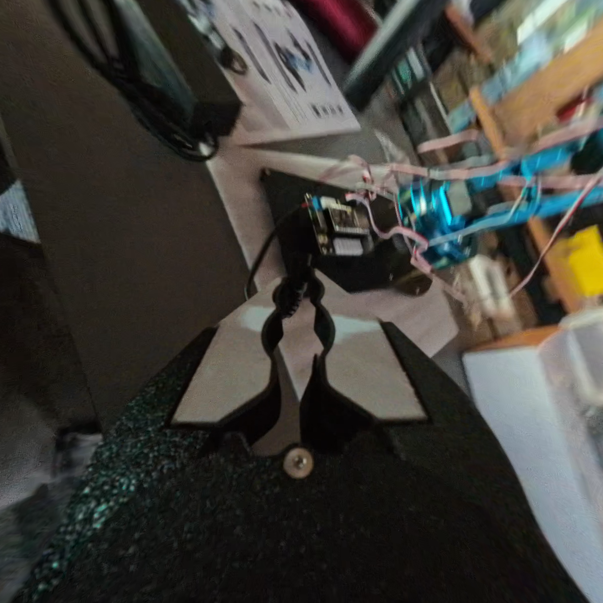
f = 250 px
Let me know the depth of the spot at pixel column 447, row 167.
A. 119 cm B. 489 cm C. 241 cm D. 59 cm
Answer: D
Do you think the spot at pixel column 334, row 192 or the spot at pixel column 427, row 415 is closer to the camera?
A. the spot at pixel column 334, row 192 B. the spot at pixel column 427, row 415
Answer: B
Has the spot at pixel column 284, row 212 got more than 12 cm of space between it and the camera?
A. Yes B. No
Answer: A
Estimate, in the real 3D scene, the distance from the spot at pixel column 284, row 212 to the spot at pixel column 564, row 113.
A. 273 cm B. 140 cm
Answer: A
how far away is the spot at pixel column 322, row 186 from the camera in this shot
A. 29 cm B. 13 cm C. 6 cm
Answer: A
What distance separates the spot at pixel column 143, row 376 from the camera?
A. 22 cm B. 8 cm C. 11 cm D. 15 cm
Answer: D
Taking 100 cm as the threshold, is the spot at pixel column 564, row 113 beyond it from the camera?
A. No B. Yes
Answer: B
